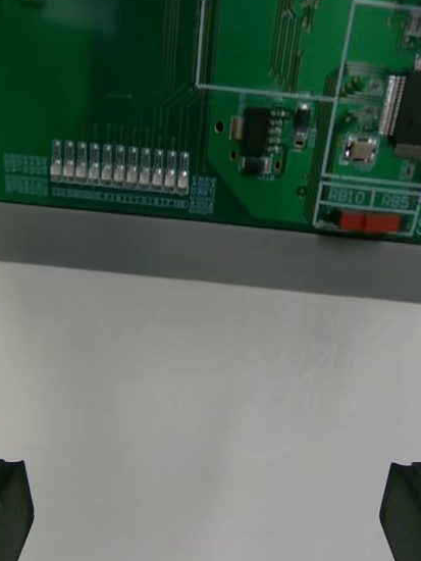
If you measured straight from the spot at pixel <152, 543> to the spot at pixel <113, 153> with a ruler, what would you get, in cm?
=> approx. 29 cm
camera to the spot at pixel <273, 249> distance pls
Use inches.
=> approx. 3 in
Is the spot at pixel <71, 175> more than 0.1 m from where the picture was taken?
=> no
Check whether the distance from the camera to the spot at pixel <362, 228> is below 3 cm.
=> no
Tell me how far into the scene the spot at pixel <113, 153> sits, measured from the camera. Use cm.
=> approx. 6 cm
